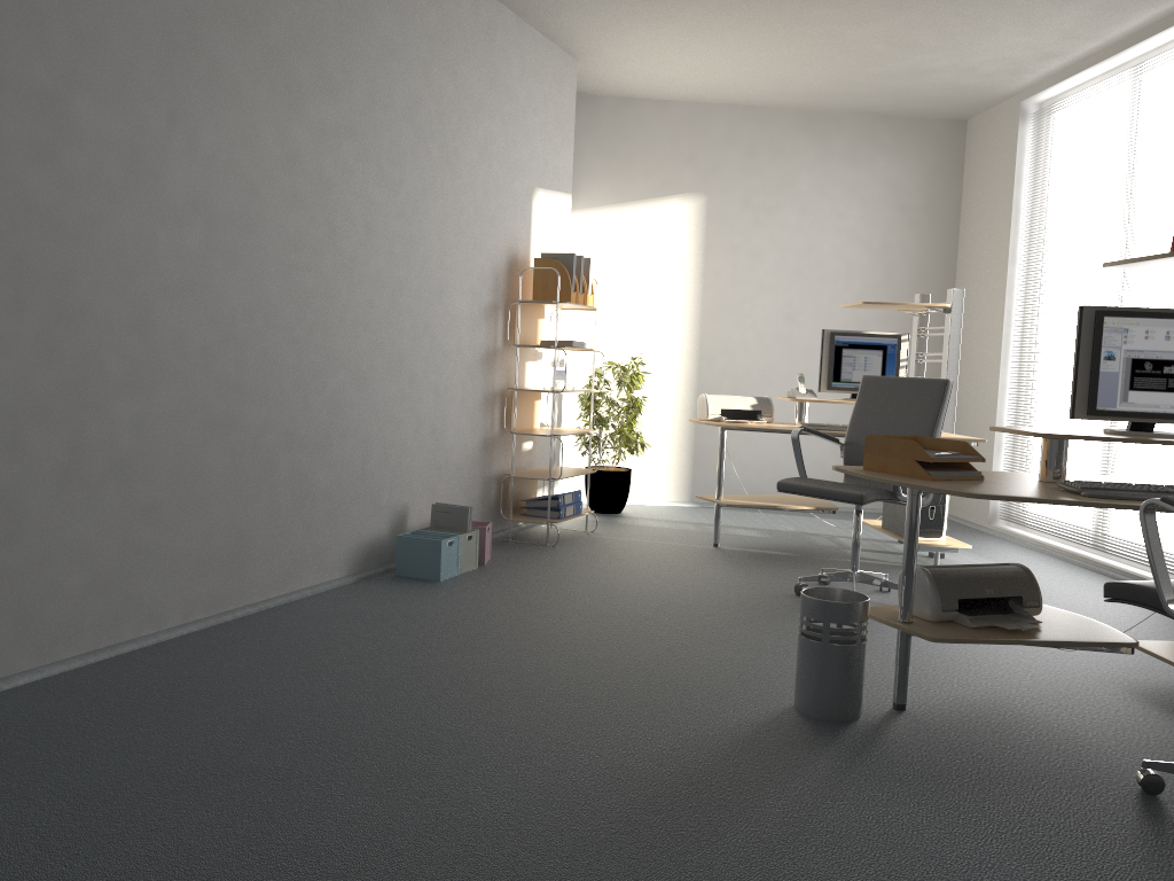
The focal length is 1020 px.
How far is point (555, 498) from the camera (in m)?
6.023
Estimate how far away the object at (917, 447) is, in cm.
331.0
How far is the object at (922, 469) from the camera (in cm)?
331.5
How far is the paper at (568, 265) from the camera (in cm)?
594.6
